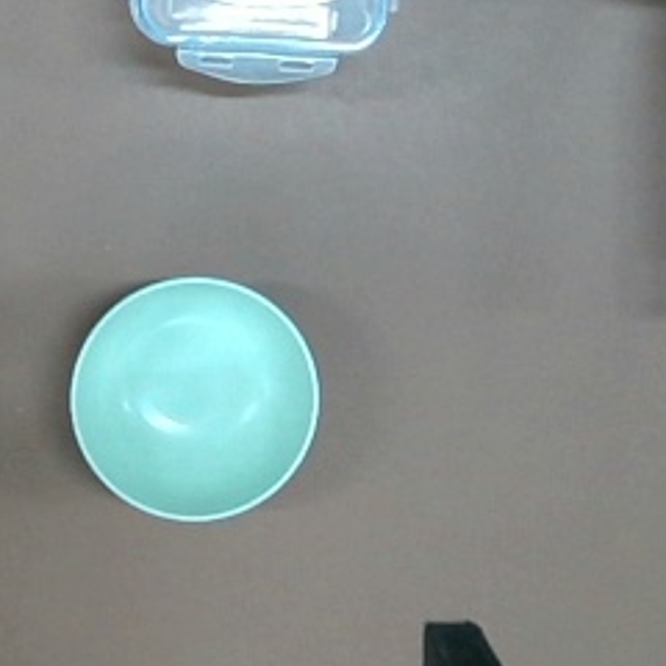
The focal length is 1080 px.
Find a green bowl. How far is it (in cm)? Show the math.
Location: (198, 400)
Opposite edges: (70, 399), (320, 399)
Apparent size = 320 - 70 = 250 px
Real size ≈ 14.1 cm
Depth = focal length · real size / apparent size = 1080 · 14.1 / 250 = 60.9 cm
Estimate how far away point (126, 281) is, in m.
0.630
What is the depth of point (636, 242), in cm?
62.9
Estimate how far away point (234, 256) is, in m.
0.630
